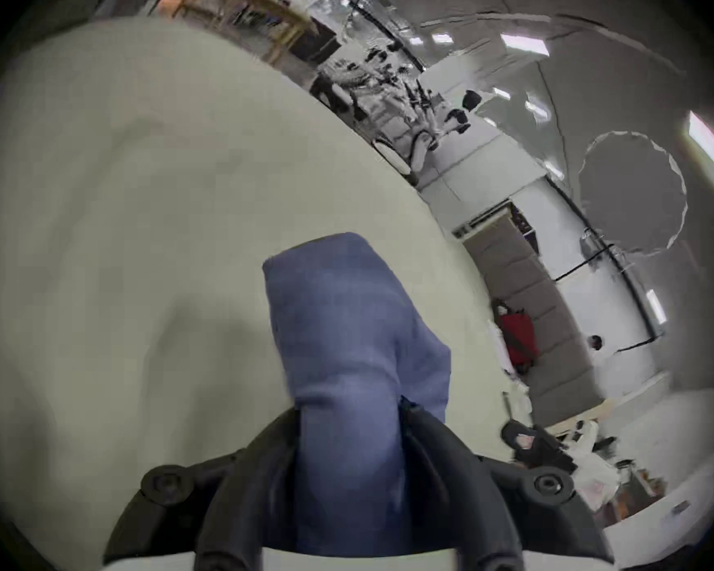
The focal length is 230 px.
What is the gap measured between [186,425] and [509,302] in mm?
1232

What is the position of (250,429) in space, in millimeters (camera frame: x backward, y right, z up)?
(-125, -71, -95)

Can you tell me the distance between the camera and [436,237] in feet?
2.71

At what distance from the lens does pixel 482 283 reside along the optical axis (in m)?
1.13

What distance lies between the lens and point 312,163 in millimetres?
390

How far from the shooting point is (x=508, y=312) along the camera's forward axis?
92.0cm

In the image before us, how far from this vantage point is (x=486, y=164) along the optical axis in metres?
2.65

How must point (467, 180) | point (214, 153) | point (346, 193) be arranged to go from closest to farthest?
point (214, 153), point (346, 193), point (467, 180)

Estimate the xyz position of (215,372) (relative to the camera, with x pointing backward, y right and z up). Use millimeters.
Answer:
(-128, -94, -57)

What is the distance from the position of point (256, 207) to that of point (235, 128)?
0.18 metres

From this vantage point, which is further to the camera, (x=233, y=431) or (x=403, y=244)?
(x=403, y=244)

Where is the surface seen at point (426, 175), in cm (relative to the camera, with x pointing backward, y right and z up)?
(-337.1, 111.4, 176.9)

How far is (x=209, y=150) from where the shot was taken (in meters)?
0.21

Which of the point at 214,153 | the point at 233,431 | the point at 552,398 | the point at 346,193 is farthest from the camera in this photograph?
the point at 552,398

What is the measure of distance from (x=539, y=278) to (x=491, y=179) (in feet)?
7.67

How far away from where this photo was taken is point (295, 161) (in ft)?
1.15

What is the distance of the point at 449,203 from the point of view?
2971mm

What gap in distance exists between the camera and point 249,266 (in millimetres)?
191

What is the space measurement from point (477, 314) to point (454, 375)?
420 mm

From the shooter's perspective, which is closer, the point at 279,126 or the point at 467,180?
the point at 279,126

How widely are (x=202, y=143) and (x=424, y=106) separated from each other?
7.856ft

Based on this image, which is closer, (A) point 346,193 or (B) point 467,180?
(A) point 346,193

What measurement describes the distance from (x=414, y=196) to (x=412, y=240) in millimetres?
490
